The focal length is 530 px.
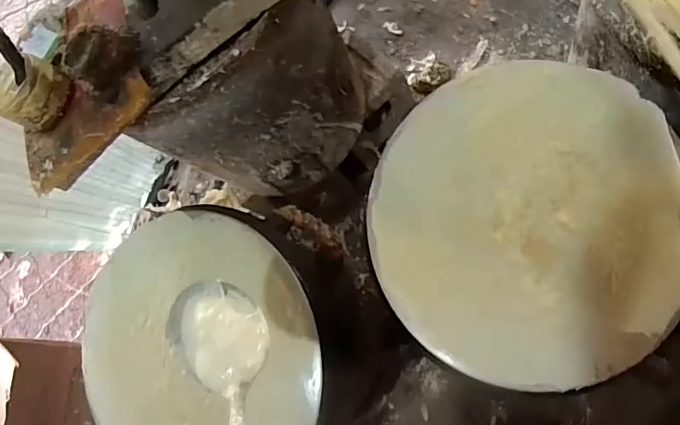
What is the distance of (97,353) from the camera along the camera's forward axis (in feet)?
2.243

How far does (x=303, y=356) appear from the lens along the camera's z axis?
1.929 ft

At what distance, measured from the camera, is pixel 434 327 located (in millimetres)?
555

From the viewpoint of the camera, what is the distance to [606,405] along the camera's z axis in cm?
111.7

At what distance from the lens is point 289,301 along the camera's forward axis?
1.975 ft

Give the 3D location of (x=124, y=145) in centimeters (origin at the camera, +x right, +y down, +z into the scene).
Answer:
(-54.4, -19.2, 124.8)

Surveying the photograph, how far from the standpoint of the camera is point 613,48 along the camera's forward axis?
0.729m

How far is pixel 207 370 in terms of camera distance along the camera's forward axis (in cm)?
41.8

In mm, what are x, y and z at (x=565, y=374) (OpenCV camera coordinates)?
(239, 169, 507)

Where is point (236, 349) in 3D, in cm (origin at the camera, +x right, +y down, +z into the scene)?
(-8.5, 10.4, 40.8)

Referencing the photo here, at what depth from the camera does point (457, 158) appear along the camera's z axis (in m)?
0.589

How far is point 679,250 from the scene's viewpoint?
0.497m
